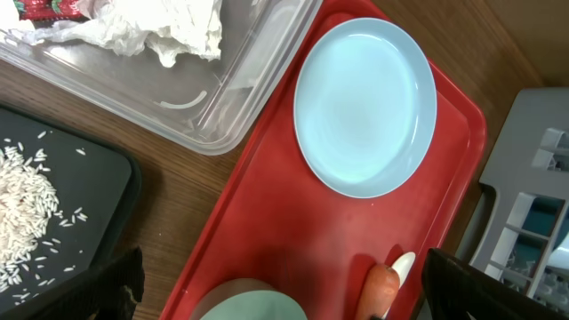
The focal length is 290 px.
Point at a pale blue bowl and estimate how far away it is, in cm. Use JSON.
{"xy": [366, 92], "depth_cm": 31.7}
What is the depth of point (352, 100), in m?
0.311
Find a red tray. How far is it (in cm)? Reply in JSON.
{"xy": [293, 236], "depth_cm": 30.5}
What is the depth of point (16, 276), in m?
0.212
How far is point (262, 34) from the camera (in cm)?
25.7
